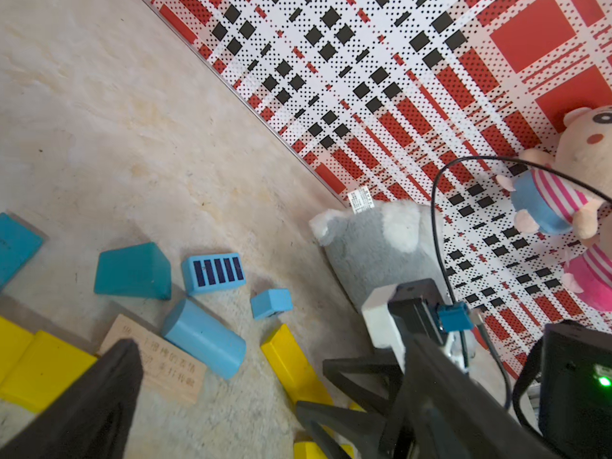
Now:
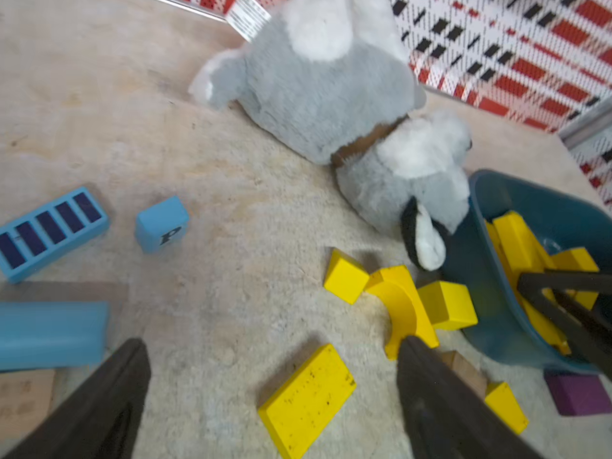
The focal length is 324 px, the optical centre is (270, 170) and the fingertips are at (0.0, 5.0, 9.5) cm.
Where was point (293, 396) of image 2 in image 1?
out of view
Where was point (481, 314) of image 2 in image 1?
out of view
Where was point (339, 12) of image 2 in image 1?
[415, 225]
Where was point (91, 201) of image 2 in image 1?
[240, 266]
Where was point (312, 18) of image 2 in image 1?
[399, 222]
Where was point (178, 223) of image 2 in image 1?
[286, 309]
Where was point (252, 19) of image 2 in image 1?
[363, 203]
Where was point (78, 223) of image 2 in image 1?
[232, 276]
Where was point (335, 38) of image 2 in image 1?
[409, 240]
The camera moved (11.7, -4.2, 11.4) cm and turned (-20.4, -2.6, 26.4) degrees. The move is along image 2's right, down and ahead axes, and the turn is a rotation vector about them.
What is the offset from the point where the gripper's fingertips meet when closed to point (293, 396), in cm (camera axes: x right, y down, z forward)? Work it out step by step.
Match in image 1: out of view, so can't triangulate
Depth by eye ~ 19.6 cm
Right of the camera ~ 1.4 cm
Down from the camera ~ 12.8 cm
Offset = (right, down, depth) - fingertips = (1.4, 12.8, 19.6) - (0.0, 5.0, 9.5) = (1.4, 7.8, 10.1) cm
Between the fingers? no
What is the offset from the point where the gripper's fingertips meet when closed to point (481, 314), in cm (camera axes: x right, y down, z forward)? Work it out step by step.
Match in image 1: out of view, so can't triangulate
Depth by eye ~ 26.4 cm
Right of the camera ~ 17.2 cm
Down from the camera ~ 11.0 cm
Offset = (right, down, depth) - fingertips = (17.2, 11.0, 26.4) - (0.0, 5.0, 9.5) = (17.2, 6.0, 16.9) cm
Between the fingers? no
